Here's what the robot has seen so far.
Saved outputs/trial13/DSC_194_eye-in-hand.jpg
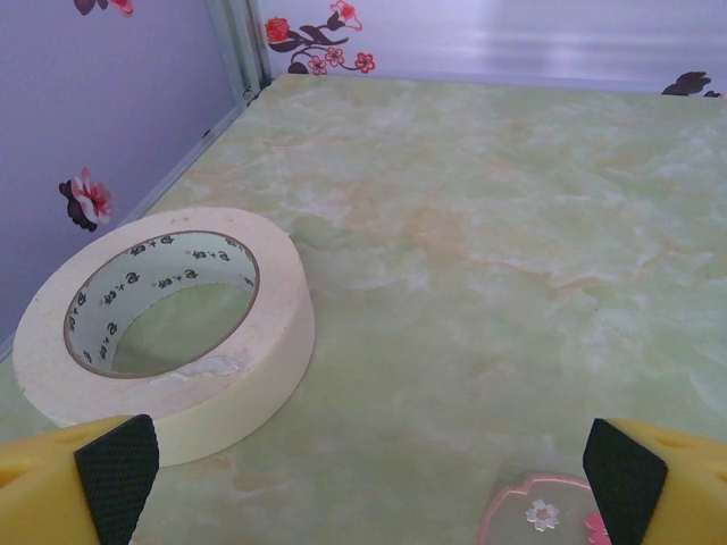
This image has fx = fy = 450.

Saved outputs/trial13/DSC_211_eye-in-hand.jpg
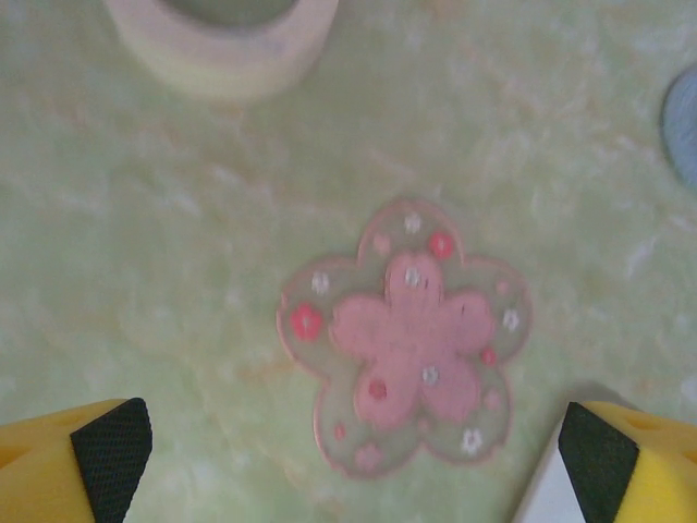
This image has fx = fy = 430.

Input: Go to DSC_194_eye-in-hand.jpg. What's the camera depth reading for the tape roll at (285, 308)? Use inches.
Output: 7.0 inches
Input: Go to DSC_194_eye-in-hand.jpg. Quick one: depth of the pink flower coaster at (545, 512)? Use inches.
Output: 5.9 inches
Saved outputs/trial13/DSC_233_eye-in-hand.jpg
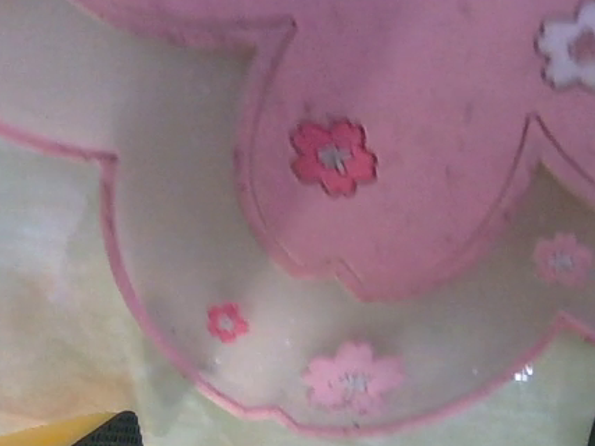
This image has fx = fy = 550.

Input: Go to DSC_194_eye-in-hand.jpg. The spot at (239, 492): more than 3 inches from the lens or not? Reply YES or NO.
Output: YES
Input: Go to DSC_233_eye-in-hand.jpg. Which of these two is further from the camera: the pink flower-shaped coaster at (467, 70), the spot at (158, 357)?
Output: The spot at (158, 357)
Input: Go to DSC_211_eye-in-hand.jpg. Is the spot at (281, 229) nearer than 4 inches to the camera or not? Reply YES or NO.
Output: NO
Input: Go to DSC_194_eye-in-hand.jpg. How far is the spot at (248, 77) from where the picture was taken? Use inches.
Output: 17.8 inches
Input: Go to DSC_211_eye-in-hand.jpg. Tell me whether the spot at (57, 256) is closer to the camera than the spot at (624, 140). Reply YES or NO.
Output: YES
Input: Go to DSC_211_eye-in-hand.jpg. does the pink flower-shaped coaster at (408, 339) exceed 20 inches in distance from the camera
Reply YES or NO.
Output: NO
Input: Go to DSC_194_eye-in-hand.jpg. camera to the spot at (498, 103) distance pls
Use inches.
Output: 14.1 inches
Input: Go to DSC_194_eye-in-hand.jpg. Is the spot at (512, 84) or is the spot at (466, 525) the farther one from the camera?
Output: The spot at (512, 84)
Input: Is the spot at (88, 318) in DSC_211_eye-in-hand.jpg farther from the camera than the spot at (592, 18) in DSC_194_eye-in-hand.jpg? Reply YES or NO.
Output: NO
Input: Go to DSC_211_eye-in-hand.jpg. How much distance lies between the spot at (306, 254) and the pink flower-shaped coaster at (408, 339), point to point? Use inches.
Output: 3.0 inches
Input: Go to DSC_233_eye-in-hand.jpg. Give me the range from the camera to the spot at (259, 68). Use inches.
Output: 2.6 inches
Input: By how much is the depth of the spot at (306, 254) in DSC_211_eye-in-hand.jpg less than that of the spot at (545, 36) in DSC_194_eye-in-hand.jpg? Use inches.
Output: 5.6 inches
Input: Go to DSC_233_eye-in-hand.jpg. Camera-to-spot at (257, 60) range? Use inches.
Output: 2.6 inches
